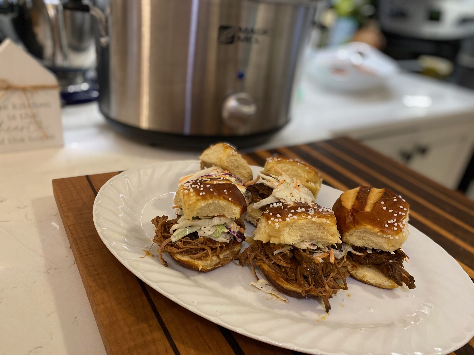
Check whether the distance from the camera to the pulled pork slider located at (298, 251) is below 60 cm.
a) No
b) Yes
b

